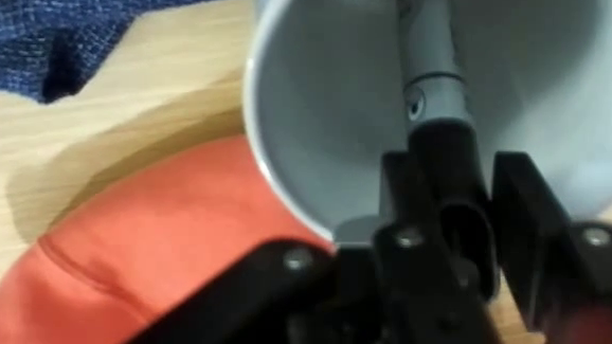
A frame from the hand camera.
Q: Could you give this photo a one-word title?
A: Gripping
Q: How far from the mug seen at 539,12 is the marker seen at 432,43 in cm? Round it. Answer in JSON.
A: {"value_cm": 4}
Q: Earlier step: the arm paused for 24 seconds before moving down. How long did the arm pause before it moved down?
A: 24 seconds
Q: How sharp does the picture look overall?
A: Rather soft and blurry
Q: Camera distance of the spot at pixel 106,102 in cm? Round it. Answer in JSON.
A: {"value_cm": 30}
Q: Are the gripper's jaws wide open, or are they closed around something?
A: Closed around something
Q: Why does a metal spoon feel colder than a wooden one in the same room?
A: Metal conducts heat away from your hand faster than wood does.
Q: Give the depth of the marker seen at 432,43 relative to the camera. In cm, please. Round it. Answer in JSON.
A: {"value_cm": 19}
